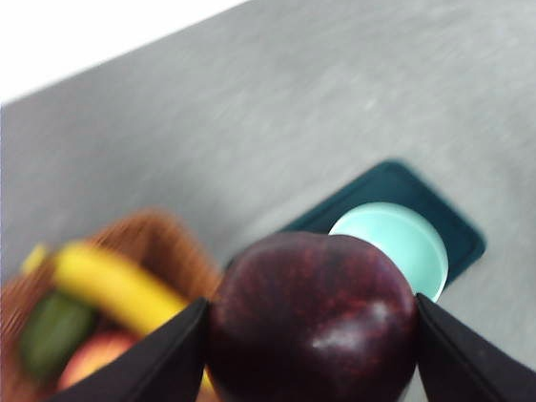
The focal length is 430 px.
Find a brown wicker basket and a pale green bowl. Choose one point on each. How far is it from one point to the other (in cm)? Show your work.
Brown wicker basket: pixel (149, 236), depth ≈ 42.8 cm
Pale green bowl: pixel (391, 226), depth ≈ 46.5 cm
Offset across the image ≈ 24.6 cm
Depth offset = 46.5 − 42.8 = 3.7 cm
Distance = √(offset across the image² + depth offset²) = √(24.6² + 3.7²) = 24.9 cm
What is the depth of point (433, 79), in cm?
63.9
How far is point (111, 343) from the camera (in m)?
0.348
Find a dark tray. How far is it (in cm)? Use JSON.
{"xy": [388, 181], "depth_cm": 53.7}
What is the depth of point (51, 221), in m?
0.477
